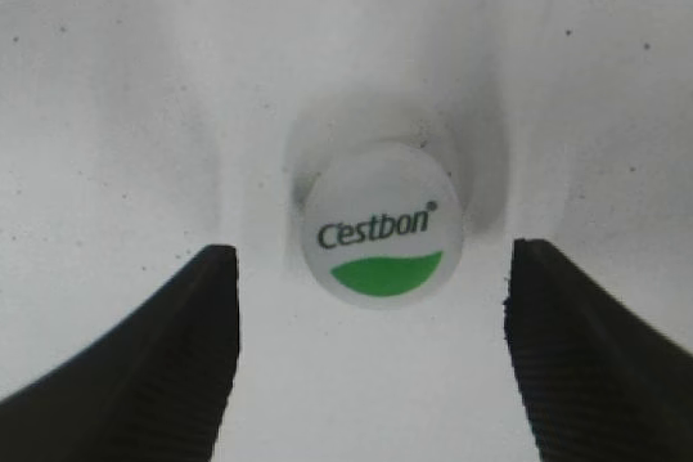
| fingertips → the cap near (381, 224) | 1.5 centimeters |
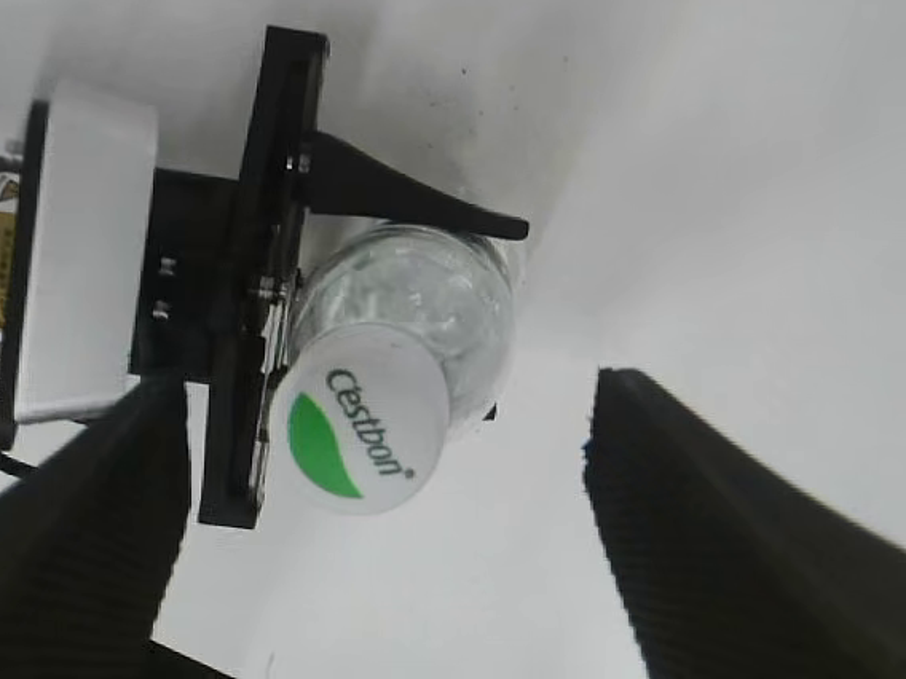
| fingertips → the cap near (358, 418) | 1.6 centimeters |
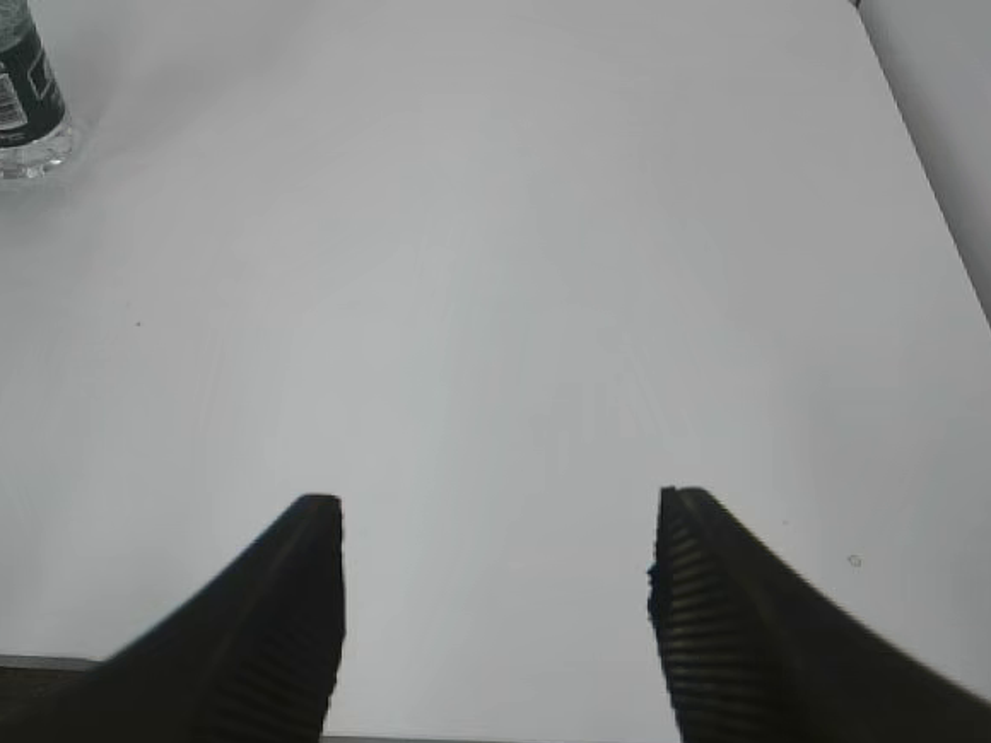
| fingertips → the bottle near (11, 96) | 39.4 centimeters |
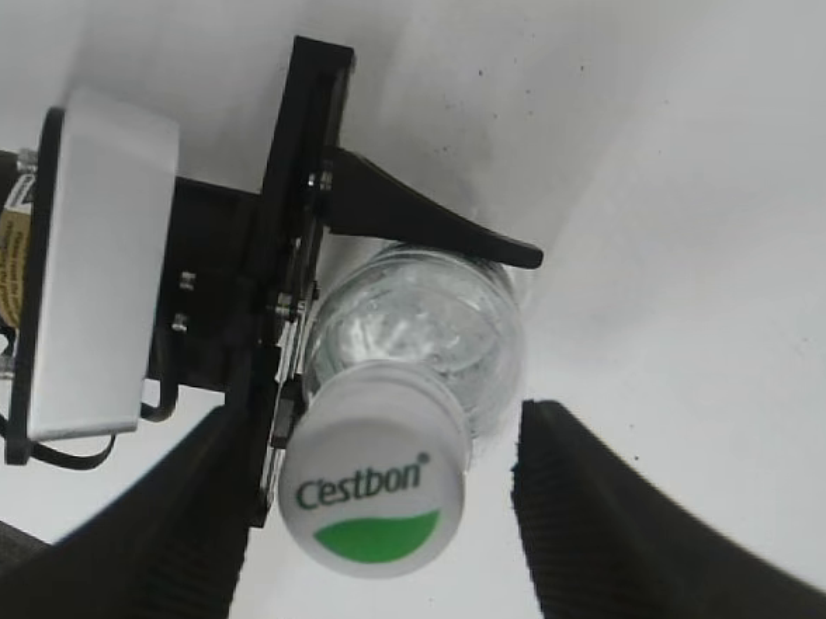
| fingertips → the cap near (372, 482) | 0.7 centimeters |
